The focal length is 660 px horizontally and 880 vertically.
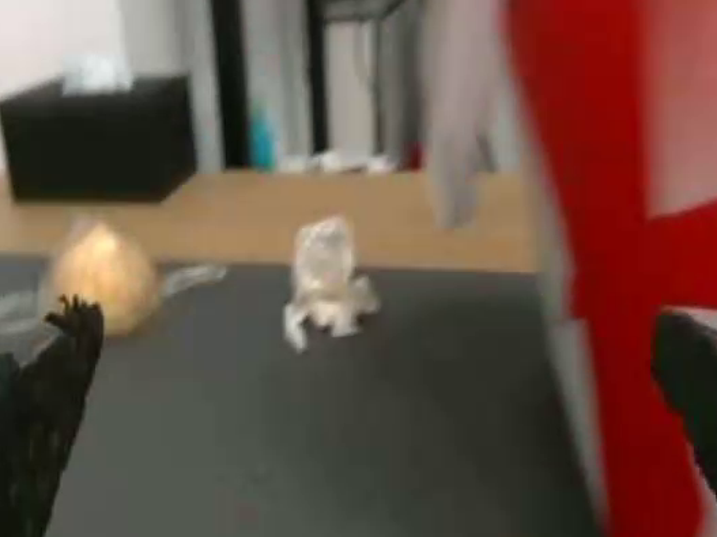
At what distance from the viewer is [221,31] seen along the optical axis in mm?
966

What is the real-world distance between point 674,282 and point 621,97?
0.045 m

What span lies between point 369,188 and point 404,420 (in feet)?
1.262

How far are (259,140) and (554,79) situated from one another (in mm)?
922

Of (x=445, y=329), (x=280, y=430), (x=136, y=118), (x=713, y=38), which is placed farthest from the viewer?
(x=136, y=118)

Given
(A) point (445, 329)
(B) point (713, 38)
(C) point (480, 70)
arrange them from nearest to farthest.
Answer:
(B) point (713, 38) → (C) point (480, 70) → (A) point (445, 329)

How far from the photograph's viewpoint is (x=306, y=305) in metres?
0.490

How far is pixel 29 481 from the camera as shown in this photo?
9.3 centimetres

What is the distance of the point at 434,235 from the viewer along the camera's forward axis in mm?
637

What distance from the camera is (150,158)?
29.44 inches

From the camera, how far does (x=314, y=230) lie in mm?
486

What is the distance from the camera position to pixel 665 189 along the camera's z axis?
199 mm

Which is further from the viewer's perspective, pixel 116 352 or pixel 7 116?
pixel 7 116

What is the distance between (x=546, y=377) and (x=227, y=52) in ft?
2.257

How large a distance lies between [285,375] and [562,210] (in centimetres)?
25.0

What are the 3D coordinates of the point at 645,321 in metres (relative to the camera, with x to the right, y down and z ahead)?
(0.090, 0.013, 0.212)

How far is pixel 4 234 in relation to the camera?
710 millimetres

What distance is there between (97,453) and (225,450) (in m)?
0.079

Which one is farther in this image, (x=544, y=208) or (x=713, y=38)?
(x=544, y=208)

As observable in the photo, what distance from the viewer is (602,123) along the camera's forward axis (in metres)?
0.215

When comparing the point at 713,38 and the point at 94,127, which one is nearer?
the point at 713,38

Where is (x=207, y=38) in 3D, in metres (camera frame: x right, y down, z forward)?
(-0.249, -0.282, 1.093)

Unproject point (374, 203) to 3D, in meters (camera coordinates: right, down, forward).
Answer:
(0.017, -0.053, 0.727)
